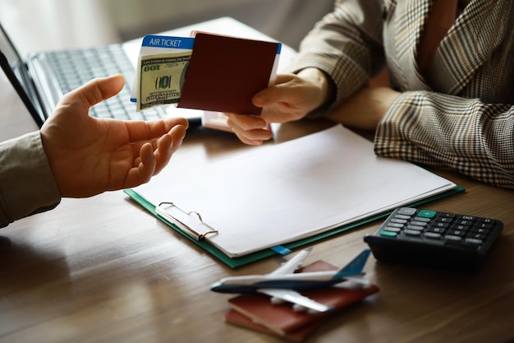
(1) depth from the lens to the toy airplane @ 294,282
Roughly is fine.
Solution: 837 millimeters.
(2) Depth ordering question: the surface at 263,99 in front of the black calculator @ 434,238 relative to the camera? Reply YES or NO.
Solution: NO.
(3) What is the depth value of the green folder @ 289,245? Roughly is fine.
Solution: 922 millimeters.
